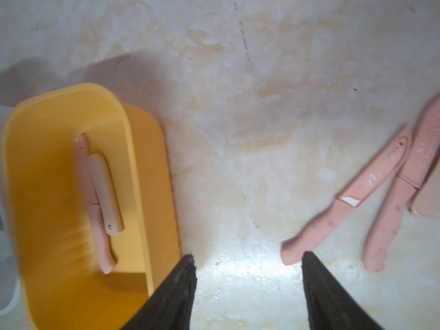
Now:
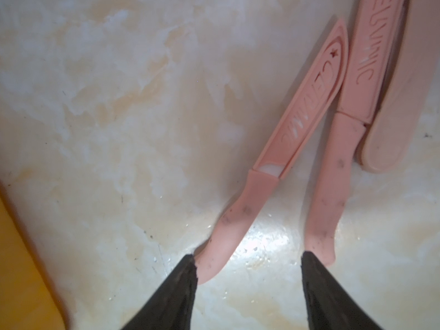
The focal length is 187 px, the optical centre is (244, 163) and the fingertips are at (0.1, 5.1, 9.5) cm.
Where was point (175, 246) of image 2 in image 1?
[272, 236]
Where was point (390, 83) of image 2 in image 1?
[435, 167]
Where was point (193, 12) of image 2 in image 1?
[318, 103]
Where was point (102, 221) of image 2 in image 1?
[227, 209]
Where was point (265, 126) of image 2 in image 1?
[350, 174]
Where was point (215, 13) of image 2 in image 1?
[331, 106]
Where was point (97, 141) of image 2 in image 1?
[240, 160]
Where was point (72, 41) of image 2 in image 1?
[242, 104]
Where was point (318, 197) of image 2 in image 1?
[379, 225]
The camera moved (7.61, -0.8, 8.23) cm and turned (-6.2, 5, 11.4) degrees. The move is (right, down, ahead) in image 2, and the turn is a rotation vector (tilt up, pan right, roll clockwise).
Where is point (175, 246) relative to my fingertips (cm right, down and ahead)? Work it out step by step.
Same point in image 1: (272, 236)
Lens distortion: small
Without the rotation = (272, 236) rotated by (6.2, -5, -11.4) degrees = (266, 208)
Parallax in x = 266 - 175 = 91 px
Pixels from centre = 266 - 244 = 22 px
Depth = (focal length · move right - pixels from centre · move ahead) / parallax = (187 · 7.61 - 22 · 8.23) / 91 = (1423.07 - 181.06) / 91 = 1242.01 / 91 = 13.6 cm
Right of the camera ≈ -5.1 cm
Down from the camera ≈ 5.6 cm
Offset = (right, down, depth) - fingertips = (-5.1, 5.6, 13.6) - (0.1, 5.1, 9.5) = (-5.2, 0.5, 4.1) cm
Between the fingers? no
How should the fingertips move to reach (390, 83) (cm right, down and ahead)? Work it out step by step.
Same point in image 1: (435, 167)
Lens distortion: small, but non-square pixels can throw off triangulation
Estimated depth ≈ 10.3 cm
Right of the camera ≈ 8.1 cm
Down from the camera ≈ -4.1 cm
Offset = (right, down, depth) - fingertips = (8.1, -4.1, 10.3) - (0.1, 5.1, 9.5) = (8.0, -9.2, 0.8) cm
Between the fingers? no
